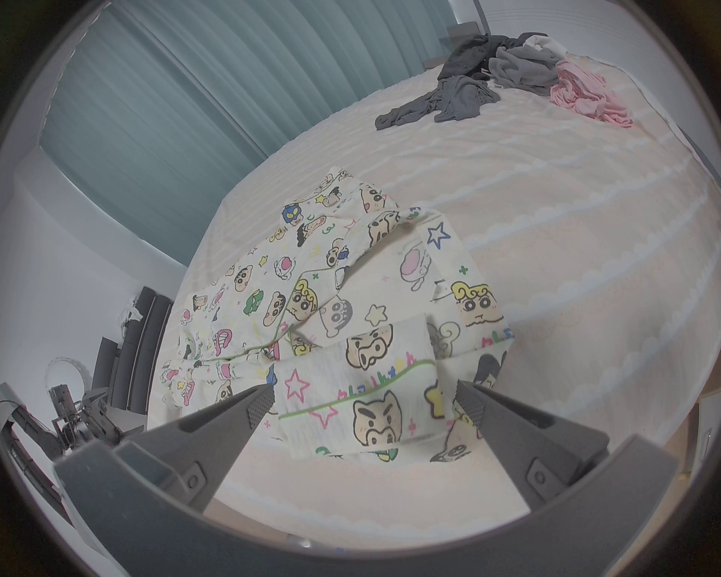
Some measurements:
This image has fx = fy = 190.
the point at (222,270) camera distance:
44.3 cm
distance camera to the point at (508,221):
15.9 cm
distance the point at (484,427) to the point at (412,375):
6.4 cm
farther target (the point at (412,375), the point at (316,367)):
the point at (316,367)
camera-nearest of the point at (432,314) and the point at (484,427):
the point at (484,427)
